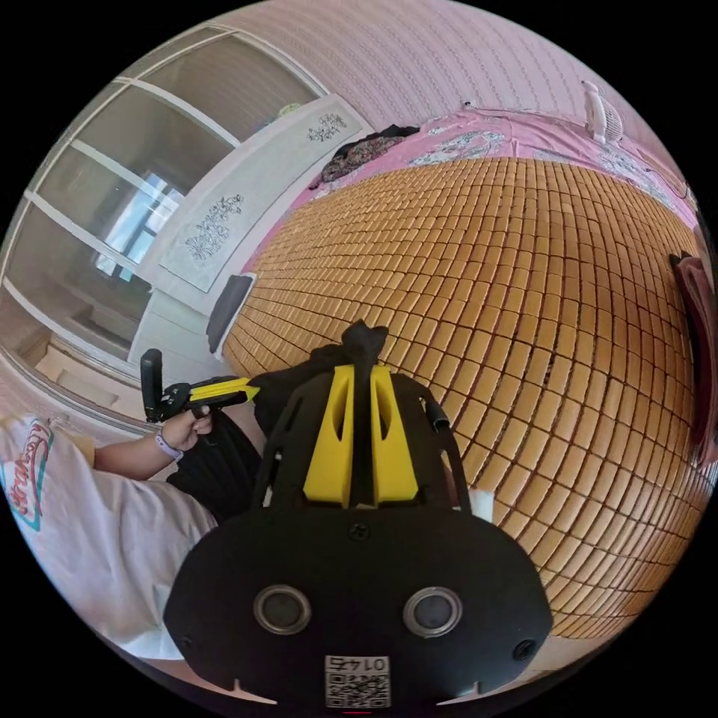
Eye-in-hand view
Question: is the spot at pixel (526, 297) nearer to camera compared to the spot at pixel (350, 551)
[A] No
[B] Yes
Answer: A

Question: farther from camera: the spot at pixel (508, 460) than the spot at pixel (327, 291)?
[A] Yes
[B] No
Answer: B

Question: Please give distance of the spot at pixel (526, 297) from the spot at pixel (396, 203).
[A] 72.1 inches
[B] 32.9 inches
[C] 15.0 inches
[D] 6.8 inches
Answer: C

